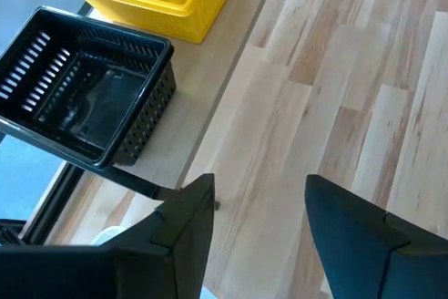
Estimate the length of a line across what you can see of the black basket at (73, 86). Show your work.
Physical span ≈ 16.3 cm
Edges: (5, 50), (158, 119)
Span in pixels = √((158 − 5)² + (119 − 50)²) = 168 px
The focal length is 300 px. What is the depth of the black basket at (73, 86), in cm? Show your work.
Distance = focal length × physical span ÷ span in pixels = 300 × 16.3 ÷ 168 = 29.1 cm
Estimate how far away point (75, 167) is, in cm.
43.5
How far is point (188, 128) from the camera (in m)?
0.27
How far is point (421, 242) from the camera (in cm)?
6.0
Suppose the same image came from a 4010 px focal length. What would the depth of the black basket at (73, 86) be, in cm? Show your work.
Distance = focal length × physical span ÷ span in pixels = 4010 × 16.3 ÷ 168 = 389.1 cm
